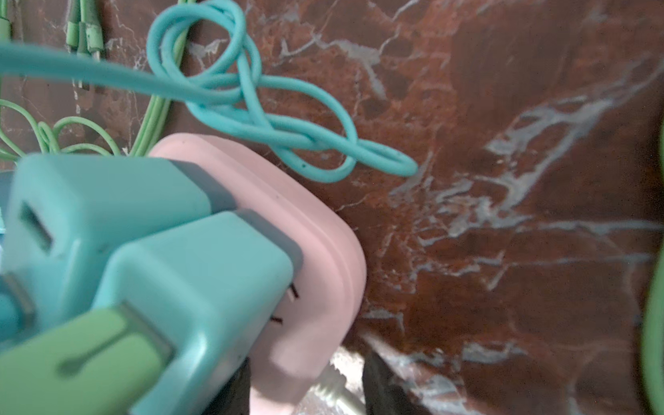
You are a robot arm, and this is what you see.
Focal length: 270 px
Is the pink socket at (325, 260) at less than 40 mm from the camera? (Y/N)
N.
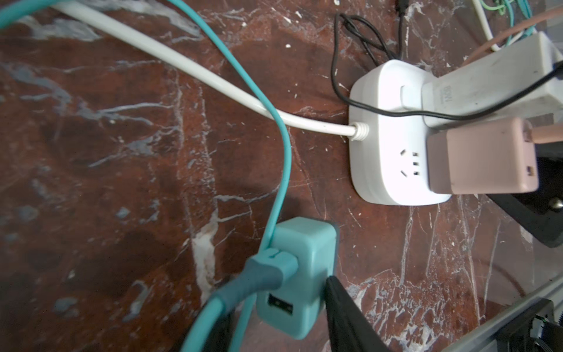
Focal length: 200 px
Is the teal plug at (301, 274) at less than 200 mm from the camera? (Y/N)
Y.
